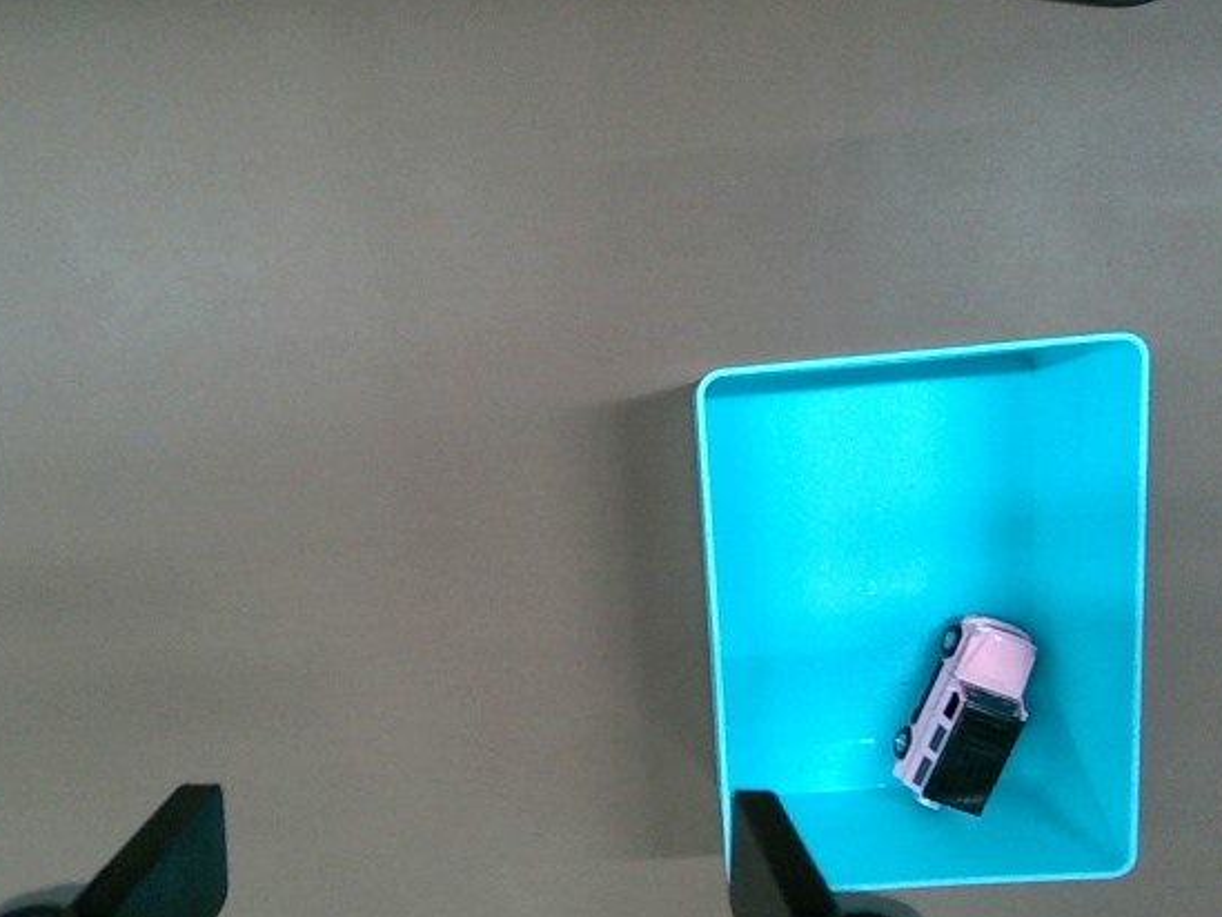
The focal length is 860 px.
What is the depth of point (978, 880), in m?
0.511
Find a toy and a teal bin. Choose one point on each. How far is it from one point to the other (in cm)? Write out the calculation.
Toy: pixel (956, 742), depth ≈ 54.7 cm
Teal bin: pixel (891, 497), depth ≈ 57.6 cm
Gap in the image plane ≈ 15.9 cm
Depth gap = 57.6 - 54.7 = 2.9 cm
Distance = sqrt(gap in the image plane^2 + depth gap^2) = sqrt(15.9^2 + 2.9^2) = 16.2 cm
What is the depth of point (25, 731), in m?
0.632
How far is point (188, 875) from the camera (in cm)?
13.4
